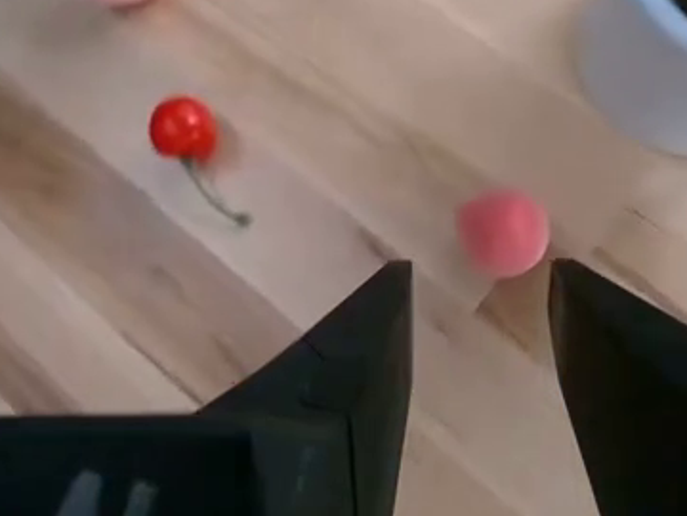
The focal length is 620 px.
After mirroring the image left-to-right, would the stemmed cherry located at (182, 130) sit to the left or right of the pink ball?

Right

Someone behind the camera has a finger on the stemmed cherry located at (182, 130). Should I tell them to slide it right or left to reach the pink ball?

Right

